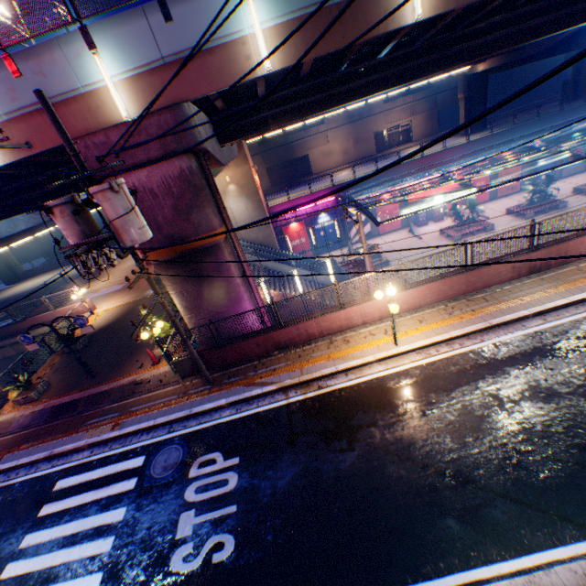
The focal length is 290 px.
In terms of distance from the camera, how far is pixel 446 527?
6.03 metres

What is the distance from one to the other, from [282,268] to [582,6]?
21424 mm

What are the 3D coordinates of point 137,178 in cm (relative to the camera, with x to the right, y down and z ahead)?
(-535, -396, 1011)

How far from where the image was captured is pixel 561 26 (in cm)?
1279

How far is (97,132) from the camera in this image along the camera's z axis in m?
9.32

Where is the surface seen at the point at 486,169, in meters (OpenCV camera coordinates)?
(14.61, -9.29, 22.11)

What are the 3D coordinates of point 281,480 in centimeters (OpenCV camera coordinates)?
(-31, 500, 782)

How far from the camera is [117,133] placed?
9.39 meters

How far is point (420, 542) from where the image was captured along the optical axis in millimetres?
5949

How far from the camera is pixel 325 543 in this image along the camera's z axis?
6387 mm

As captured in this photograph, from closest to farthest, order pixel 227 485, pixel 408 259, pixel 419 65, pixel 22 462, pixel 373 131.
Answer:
pixel 227 485, pixel 22 462, pixel 419 65, pixel 408 259, pixel 373 131

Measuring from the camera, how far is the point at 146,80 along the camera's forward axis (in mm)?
9500

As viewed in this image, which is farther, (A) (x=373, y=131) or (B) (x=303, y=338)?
(A) (x=373, y=131)

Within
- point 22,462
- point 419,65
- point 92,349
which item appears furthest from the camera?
point 92,349

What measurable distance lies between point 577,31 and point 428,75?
23216 millimetres

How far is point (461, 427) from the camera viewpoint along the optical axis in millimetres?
7660

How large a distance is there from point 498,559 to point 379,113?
54.7m

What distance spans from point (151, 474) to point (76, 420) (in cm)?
544

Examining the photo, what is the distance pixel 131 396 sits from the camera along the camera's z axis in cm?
1237

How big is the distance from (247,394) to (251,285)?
4650mm

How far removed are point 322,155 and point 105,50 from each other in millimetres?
44379

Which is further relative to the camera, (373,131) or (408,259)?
(373,131)

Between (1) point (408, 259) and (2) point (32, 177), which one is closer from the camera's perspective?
(2) point (32, 177)
